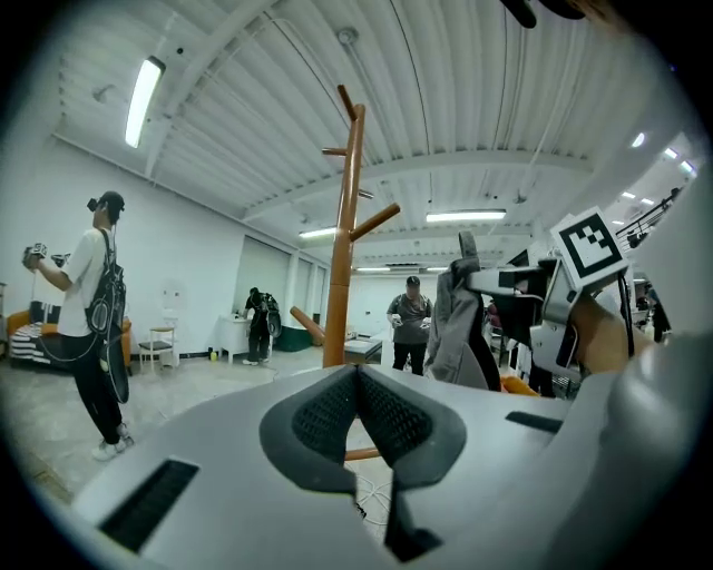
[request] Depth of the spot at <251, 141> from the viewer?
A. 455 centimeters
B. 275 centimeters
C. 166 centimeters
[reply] C. 166 centimeters
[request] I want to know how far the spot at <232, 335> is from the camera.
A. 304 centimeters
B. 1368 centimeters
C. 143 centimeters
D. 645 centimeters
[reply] A. 304 centimeters
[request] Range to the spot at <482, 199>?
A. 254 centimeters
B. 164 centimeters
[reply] A. 254 centimeters
